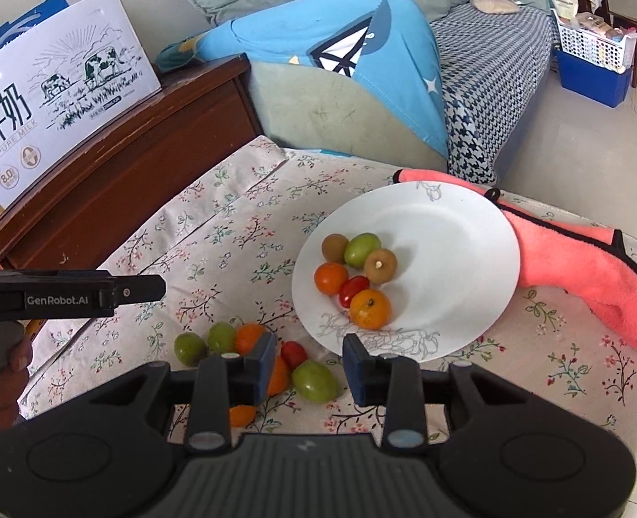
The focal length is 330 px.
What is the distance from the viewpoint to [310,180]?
468mm

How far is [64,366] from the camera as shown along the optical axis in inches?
12.98

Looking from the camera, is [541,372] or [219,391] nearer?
[219,391]

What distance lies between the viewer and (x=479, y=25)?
2.835 ft

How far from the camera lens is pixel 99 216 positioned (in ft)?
1.279

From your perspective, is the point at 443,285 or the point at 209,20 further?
the point at 209,20

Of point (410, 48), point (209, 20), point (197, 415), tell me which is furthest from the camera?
point (209, 20)

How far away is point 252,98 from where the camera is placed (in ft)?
1.763

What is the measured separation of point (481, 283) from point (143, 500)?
0.879ft

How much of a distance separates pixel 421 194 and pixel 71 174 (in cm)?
41.7

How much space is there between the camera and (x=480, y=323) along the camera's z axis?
0.224 metres

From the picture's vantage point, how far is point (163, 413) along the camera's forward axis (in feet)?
0.236

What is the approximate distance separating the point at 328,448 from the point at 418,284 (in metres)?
0.243

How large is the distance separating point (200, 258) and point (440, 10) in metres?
1.316

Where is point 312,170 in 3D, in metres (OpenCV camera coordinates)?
(-0.008, -0.130, 0.486)

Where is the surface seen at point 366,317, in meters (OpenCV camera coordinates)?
(0.036, 0.044, 0.251)

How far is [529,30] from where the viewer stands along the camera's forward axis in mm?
843

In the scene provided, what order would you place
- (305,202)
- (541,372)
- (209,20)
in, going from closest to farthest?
(541,372) → (305,202) → (209,20)

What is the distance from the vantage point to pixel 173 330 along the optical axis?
0.327 metres

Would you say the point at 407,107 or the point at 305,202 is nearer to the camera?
the point at 407,107

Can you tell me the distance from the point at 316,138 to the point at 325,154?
0.129ft

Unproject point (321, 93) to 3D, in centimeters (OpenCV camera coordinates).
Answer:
(0.6, -23.6, 44.2)

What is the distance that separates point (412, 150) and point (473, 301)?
9.73 inches
